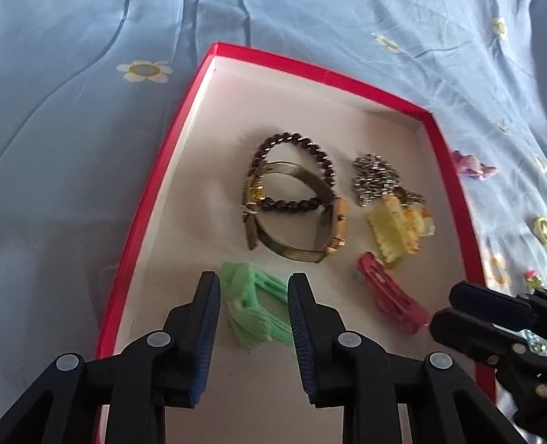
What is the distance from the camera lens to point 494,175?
0.28 m

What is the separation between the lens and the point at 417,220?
0.593ft

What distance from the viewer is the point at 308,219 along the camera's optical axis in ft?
0.61

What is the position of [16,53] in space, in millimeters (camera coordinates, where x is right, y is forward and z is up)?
(-246, 184, 160)

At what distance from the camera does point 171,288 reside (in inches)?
5.61

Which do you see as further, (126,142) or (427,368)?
(126,142)

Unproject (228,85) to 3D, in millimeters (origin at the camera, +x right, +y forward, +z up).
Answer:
(-35, 225, 108)

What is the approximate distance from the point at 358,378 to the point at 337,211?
0.11 meters

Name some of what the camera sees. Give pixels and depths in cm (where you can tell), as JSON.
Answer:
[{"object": "red-rimmed box", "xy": [163, 170], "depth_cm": 15.2}, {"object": "silver chain", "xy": [375, 174]}, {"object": "dark bead bracelet", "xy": [322, 161]}, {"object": "purple bow", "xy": [474, 168], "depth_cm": 24.6}, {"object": "gold watch", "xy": [302, 219], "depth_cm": 18.4}, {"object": "pink hair clip", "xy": [390, 298], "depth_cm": 16.4}]

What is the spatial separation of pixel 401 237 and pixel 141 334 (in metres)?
0.15

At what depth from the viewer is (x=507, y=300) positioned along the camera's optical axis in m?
0.13

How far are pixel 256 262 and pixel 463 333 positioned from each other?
113mm

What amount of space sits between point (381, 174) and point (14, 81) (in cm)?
31.1

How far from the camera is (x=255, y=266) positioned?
161mm

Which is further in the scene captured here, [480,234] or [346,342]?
[480,234]

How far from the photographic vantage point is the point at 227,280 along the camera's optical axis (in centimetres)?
14.9

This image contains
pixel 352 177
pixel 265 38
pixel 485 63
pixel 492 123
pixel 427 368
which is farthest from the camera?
pixel 485 63

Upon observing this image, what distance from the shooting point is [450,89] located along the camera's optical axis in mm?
324
